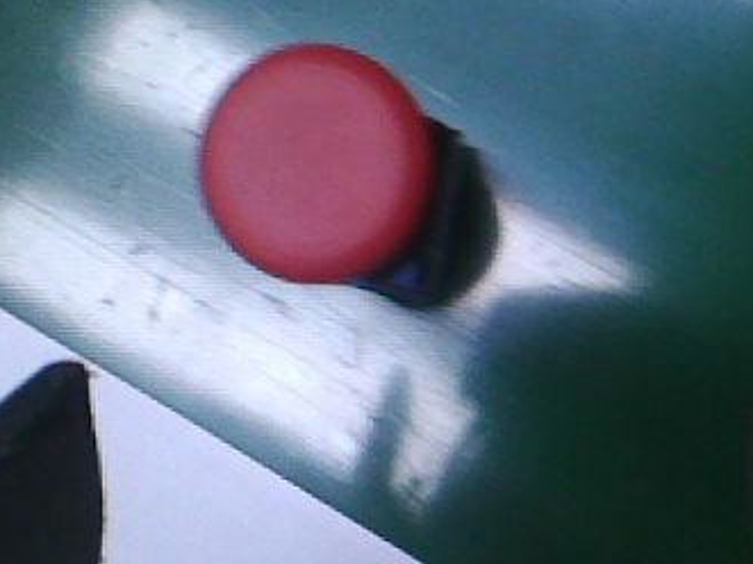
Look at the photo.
Question: How far does the camera sit from the red button @ 317,146? Report lengths in m. Reply in plain English.
Answer: Looks like 0.160 m.

Question: Does the red button @ 317,146 surpass 0.07 m in width?
Answer: No.

